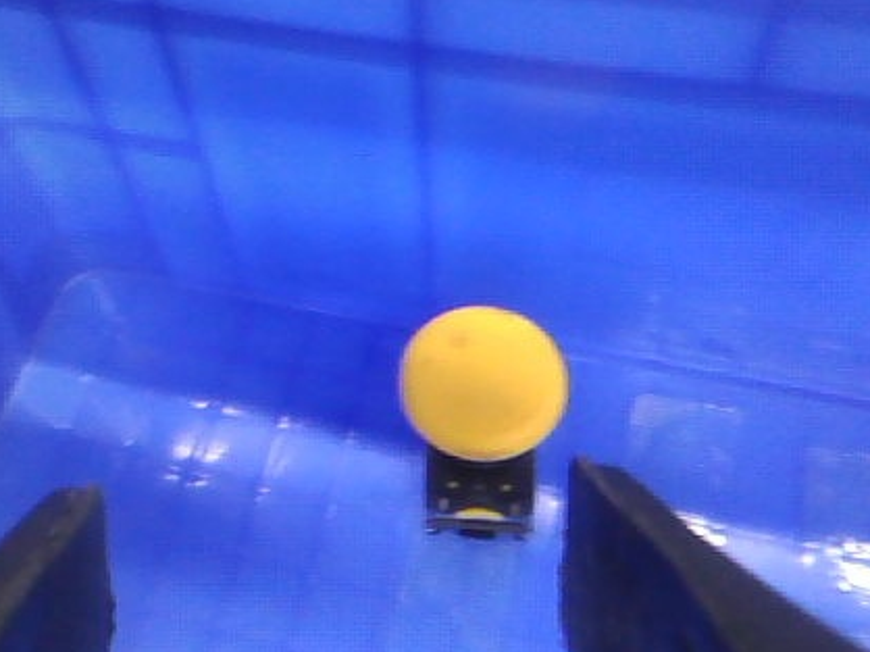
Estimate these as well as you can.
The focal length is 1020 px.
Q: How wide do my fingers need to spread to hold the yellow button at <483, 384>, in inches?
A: 1.5 in
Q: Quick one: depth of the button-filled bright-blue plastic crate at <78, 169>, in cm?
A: 30.8 cm
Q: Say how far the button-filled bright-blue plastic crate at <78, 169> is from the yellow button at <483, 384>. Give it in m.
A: 0.143 m
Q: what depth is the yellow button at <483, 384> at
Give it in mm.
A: 238 mm
